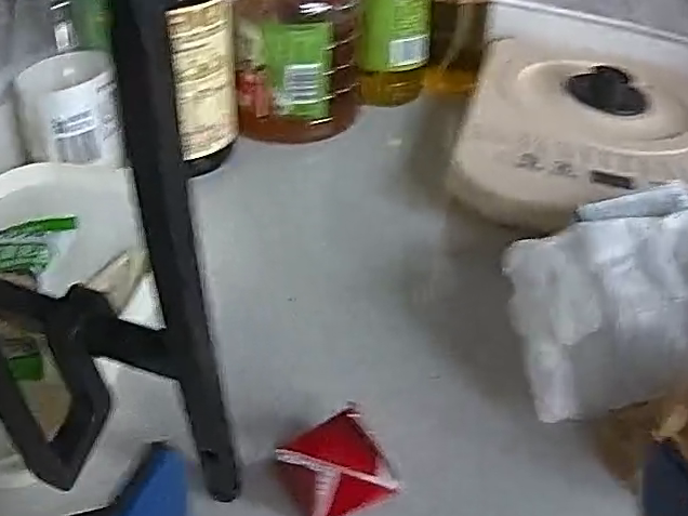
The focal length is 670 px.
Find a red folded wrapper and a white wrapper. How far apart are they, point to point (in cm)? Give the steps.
Red folded wrapper: at (334, 466), depth ~ 22.1 cm
White wrapper: at (627, 303), depth ~ 24.4 cm
Gap across the image ~ 12.2 cm
Depth gap = 24.4 - 22.1 = 2.3 cm
Straight-line distance = sqrt(gap across the image**2 + depth gap**2) = sqrt(12.2**2 + 2.3**2) = 12.4 cm
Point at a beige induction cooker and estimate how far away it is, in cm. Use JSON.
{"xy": [583, 118], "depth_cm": 38.9}
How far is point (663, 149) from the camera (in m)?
0.367
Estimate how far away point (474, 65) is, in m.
0.455
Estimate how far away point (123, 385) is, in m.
0.244
